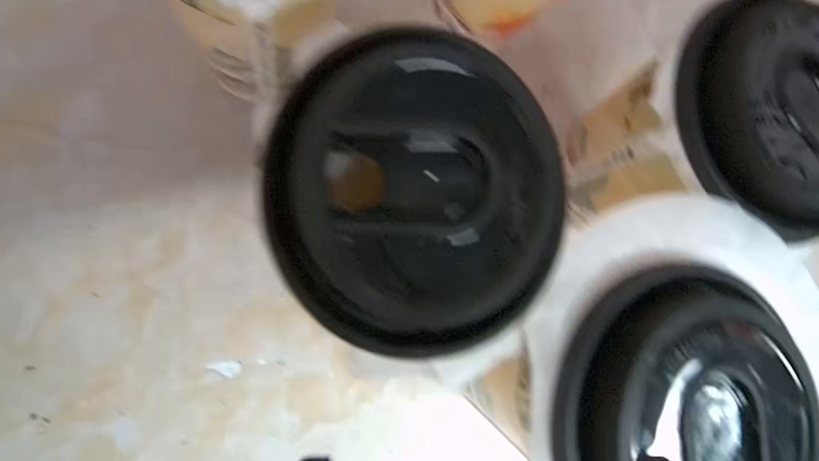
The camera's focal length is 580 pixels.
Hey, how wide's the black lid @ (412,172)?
I'd estimate 80mm.
